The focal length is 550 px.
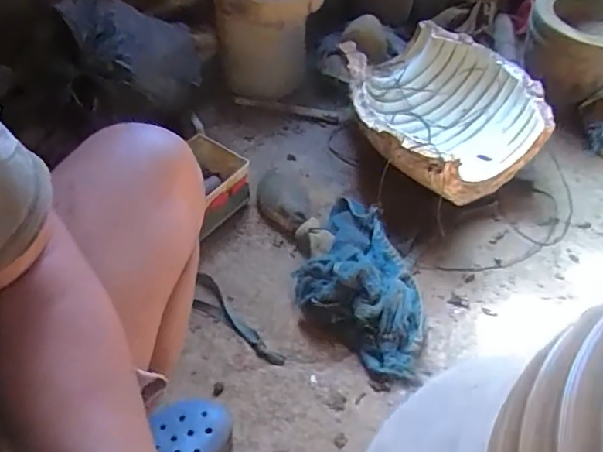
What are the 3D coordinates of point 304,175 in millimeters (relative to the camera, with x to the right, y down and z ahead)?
(5, -96, 1041)

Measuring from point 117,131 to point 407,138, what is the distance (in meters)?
0.502

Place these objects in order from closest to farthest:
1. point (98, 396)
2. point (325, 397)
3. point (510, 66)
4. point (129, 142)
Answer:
point (98, 396), point (129, 142), point (325, 397), point (510, 66)

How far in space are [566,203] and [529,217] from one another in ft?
0.247

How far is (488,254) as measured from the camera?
2.982 feet

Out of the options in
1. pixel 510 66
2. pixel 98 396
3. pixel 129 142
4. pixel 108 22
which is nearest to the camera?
pixel 98 396

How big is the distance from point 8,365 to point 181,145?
23.6 centimetres

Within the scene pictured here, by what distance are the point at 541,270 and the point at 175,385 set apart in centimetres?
60.0

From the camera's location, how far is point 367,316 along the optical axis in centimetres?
77.9

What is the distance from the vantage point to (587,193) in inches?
39.67

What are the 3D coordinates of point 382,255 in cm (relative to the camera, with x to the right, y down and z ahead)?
(12.9, 4.6, 87.7)

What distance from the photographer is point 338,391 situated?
0.771 metres

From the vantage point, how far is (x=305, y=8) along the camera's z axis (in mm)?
994

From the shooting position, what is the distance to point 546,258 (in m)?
0.913

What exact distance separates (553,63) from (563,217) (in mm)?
296

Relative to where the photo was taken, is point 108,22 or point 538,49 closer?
point 108,22

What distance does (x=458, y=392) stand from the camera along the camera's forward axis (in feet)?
1.610

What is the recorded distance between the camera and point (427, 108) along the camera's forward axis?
3.460ft

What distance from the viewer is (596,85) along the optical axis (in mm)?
1033

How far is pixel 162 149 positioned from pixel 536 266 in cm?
66.5

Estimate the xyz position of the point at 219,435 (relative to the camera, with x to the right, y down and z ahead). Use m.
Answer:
(-0.100, 0.257, 0.678)

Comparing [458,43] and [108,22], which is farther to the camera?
[458,43]

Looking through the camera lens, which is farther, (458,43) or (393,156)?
(458,43)
